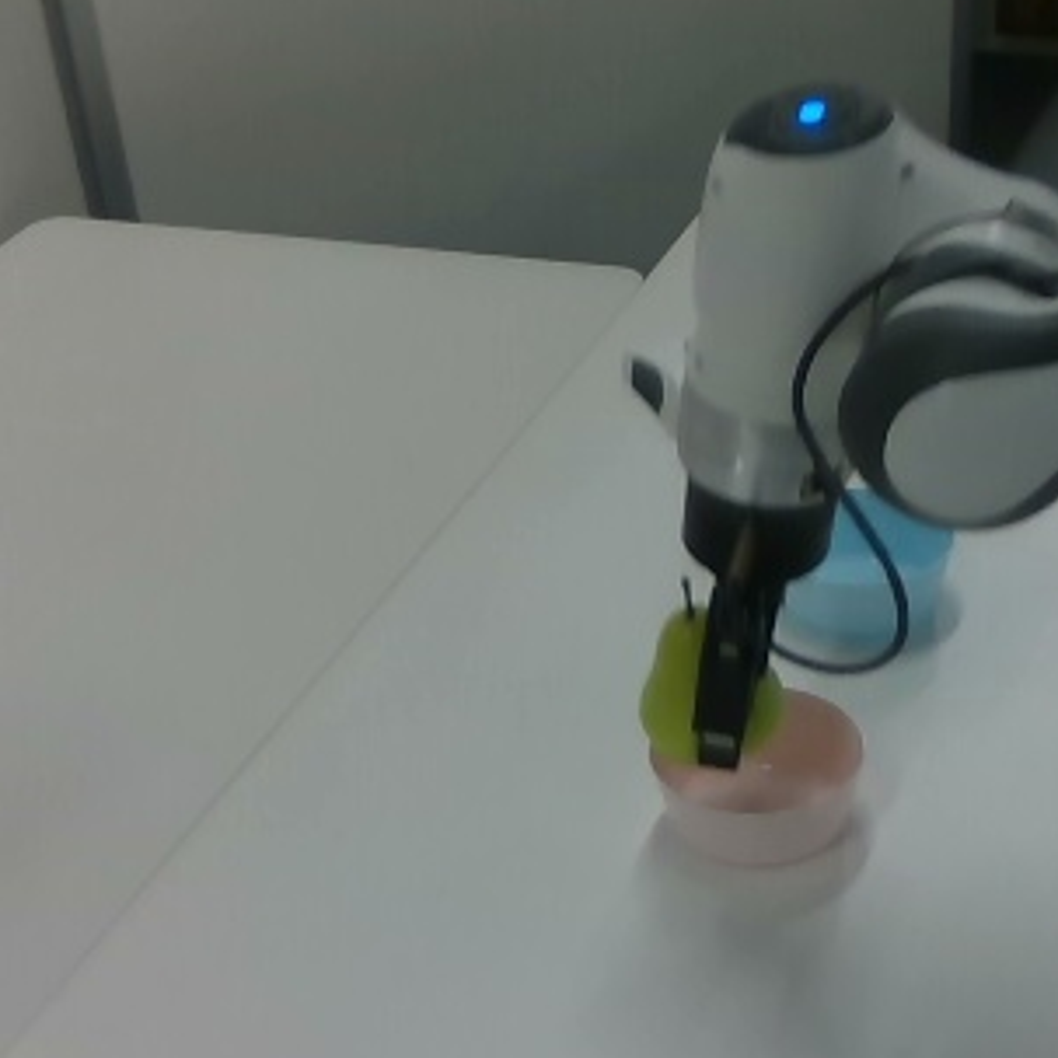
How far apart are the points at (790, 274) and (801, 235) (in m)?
0.02
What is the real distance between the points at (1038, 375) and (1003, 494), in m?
0.05
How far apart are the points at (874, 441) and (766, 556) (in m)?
0.16
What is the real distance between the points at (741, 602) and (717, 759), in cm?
9.7
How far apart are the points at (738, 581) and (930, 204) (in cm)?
21.0
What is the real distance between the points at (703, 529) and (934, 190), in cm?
20.1
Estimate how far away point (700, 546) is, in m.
1.03
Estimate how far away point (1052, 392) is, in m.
0.83
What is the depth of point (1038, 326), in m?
0.82
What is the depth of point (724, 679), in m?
1.03
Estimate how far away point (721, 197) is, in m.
0.90
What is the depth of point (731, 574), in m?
1.02
